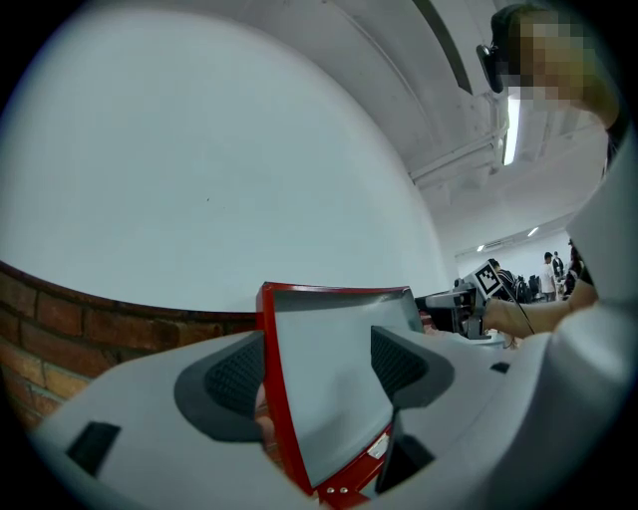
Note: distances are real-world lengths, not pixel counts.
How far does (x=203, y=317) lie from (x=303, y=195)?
9.88 inches

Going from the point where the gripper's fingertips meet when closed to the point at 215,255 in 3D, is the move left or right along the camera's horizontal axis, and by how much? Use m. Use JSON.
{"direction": "left", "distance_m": 0.101}

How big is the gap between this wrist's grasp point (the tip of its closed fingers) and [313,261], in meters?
0.099

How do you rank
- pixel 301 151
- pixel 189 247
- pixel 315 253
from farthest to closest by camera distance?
pixel 301 151 > pixel 315 253 > pixel 189 247

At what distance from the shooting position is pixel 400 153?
5.276ft

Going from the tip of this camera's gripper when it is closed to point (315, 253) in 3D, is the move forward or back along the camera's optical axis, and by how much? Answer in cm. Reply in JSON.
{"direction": "forward", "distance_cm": 9.4}

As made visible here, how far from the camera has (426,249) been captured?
92.2 centimetres

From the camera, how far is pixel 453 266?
8.041ft

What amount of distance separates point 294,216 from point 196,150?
0.144 m

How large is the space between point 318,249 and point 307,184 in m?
0.109

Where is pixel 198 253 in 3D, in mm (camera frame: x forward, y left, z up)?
(110, 104, 1)

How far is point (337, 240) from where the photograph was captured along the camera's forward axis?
243mm

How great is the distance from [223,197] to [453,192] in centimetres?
360.9

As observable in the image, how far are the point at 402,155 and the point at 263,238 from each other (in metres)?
2.281

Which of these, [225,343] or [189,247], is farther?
[189,247]

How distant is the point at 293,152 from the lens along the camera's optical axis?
22.7 cm

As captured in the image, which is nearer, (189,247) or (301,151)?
(189,247)

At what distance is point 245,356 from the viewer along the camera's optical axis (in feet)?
0.203

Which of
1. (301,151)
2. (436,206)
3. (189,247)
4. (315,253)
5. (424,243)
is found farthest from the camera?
(436,206)

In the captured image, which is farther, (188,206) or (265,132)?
(265,132)

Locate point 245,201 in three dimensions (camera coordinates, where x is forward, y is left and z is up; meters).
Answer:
(0.152, 0.081, 0.059)

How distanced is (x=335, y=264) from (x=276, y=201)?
122mm

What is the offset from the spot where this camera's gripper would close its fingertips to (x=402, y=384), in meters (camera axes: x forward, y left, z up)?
(-0.057, -0.032, -0.009)

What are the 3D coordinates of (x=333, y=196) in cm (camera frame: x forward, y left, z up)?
(27.0, -2.7, 10.9)

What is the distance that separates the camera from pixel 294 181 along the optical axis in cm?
21.1

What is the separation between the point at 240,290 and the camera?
0.420 feet

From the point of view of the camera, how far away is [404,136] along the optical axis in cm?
137.7
